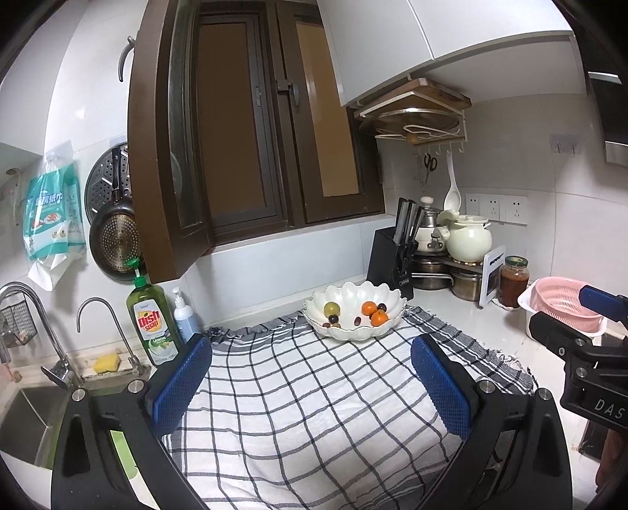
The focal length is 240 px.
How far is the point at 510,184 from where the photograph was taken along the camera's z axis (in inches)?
21.61

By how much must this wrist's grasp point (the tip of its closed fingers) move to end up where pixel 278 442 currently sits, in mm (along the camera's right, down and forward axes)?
(-53, 255, 190)

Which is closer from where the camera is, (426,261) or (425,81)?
(425,81)

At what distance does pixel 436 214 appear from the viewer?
72.8cm

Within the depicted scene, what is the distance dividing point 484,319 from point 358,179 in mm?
673

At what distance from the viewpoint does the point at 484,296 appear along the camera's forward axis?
57.0 cm

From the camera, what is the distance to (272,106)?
70.3 centimetres

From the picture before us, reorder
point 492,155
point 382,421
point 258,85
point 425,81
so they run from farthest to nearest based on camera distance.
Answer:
1. point 258,85
2. point 492,155
3. point 425,81
4. point 382,421

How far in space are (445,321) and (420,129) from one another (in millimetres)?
545

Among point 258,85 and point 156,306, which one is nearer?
point 156,306

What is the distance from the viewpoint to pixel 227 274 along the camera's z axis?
0.67 m

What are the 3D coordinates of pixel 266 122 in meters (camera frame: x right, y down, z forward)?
(-0.161, -0.519, 0.746)

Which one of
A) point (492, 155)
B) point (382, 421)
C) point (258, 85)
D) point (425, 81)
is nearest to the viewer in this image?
point (382, 421)

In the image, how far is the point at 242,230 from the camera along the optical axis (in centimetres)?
78.7

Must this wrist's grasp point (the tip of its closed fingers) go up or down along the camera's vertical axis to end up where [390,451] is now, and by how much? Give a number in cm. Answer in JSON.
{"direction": "down", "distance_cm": 24.4}

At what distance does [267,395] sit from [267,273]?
0.38m

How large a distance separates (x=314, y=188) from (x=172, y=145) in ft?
1.58

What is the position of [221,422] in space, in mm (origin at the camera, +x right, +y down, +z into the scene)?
(-168, 292, 362)

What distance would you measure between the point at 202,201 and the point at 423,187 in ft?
2.49

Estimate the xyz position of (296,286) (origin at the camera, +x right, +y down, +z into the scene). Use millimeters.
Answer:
(-46, 64, 777)

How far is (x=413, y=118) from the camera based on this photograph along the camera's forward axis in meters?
0.52

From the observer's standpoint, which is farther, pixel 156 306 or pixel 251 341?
pixel 251 341

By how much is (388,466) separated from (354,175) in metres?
0.90

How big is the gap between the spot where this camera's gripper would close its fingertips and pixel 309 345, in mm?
490

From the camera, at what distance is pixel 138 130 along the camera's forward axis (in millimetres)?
273

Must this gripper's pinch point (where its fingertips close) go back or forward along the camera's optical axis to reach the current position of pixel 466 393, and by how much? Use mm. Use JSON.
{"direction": "back", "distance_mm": 67}

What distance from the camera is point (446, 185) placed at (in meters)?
0.70
